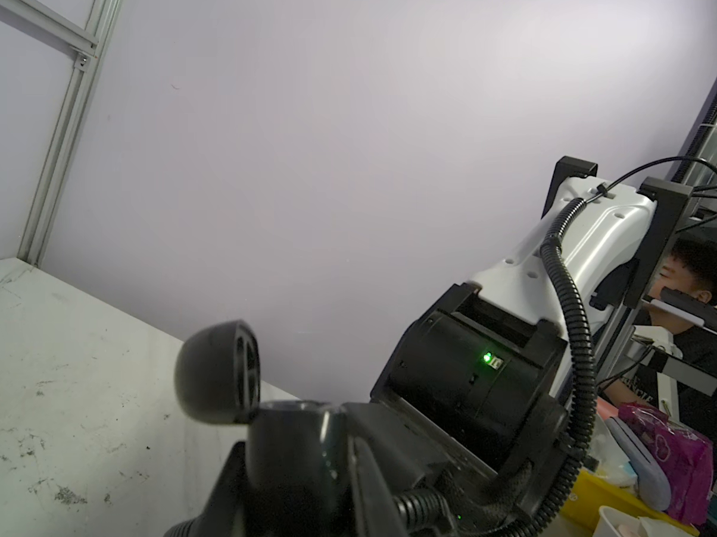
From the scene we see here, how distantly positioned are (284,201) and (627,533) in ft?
2.38

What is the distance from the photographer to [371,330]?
30.02 inches

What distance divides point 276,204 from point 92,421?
1.384 feet

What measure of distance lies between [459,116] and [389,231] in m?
0.22

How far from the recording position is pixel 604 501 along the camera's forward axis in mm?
762

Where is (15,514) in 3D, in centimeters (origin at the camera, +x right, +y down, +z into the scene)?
(-28.3, 19.0, 31.0)

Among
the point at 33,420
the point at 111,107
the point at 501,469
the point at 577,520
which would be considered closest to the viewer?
the point at 501,469

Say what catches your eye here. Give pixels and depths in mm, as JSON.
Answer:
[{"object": "black round charging case", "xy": [217, 374], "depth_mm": 84}]

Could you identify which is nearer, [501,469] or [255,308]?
[501,469]

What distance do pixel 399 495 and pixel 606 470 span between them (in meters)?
0.75

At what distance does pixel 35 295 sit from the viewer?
0.58 metres

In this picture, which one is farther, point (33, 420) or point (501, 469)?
point (33, 420)

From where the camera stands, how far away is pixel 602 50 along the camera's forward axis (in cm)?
69.1

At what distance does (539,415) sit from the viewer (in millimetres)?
216

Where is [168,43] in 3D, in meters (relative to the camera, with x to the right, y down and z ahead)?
(-0.342, -0.380, 0.660)

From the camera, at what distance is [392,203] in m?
0.72

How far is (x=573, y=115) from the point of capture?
708 mm

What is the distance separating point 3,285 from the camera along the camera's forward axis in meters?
0.56
